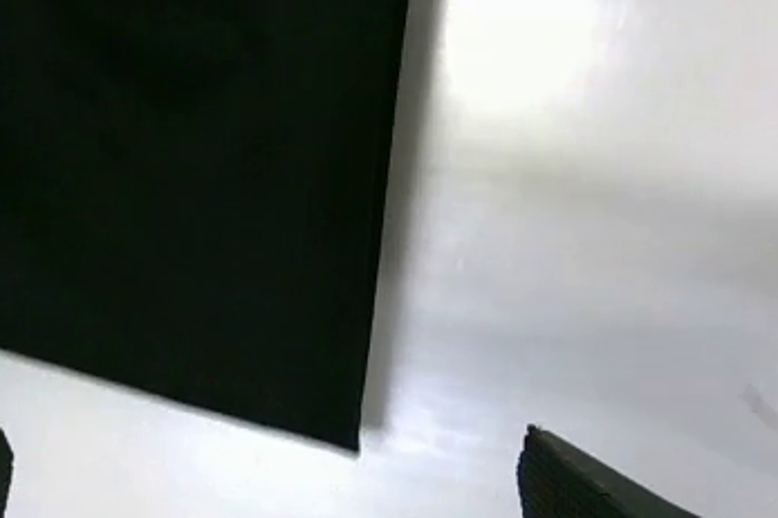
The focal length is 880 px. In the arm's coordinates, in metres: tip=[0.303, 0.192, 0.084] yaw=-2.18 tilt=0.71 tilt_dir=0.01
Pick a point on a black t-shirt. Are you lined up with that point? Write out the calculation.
Black t-shirt: pixel (30, 95)
Going straight down, the gripper lands at: (403, 334)
Gap right in the picture ≈ -0.095 m
Gap up in the picture ≈ 0.053 m
Picture right, in the arm's axes = (cos(yaw), sin(yaw)) = (cos(-2.18), sin(-2.18)) = (-0.572, -0.820)
Picture up, in the arm's axes = (-sin(yaw), cos(yaw)) = (0.820, -0.572)
Move = gap right * picture right + gap up * picture up = -0.095 * (-0.572, -0.820) + 0.053 * (0.820, -0.572) = (0.098, 0.048) m
New position = tip + move = (0.303, 0.192) + (0.098, 0.048) = (0.401, 0.240) m
Distance to move = sqrt(0.098^2 + 0.048^2) = 0.109 m
Lined up (within 0.02 m)? 0.109 >= 0.02, so no
